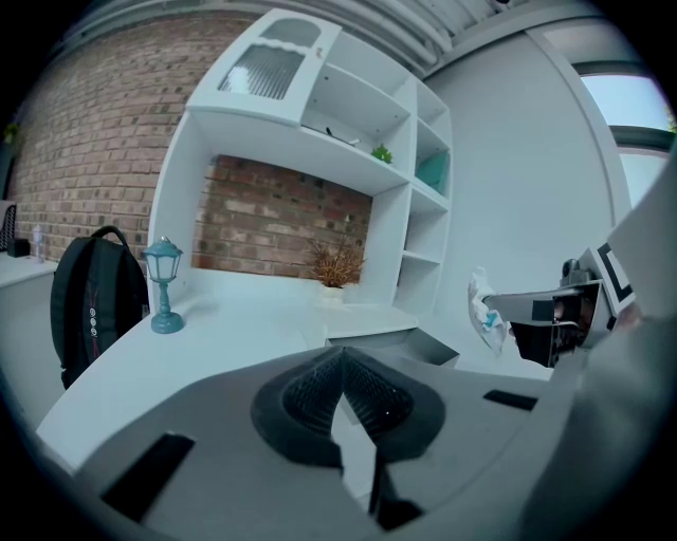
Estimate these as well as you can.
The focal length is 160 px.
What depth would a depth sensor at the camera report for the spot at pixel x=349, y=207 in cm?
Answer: 75.5
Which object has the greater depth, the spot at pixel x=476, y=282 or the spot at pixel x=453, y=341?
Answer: spot at pixel x=453, y=341
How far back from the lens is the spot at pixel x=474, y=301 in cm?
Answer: 14.7
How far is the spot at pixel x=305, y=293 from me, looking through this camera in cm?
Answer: 63.4
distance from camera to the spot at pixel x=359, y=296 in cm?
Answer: 72.2
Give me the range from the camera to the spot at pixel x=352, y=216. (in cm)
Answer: 77.1
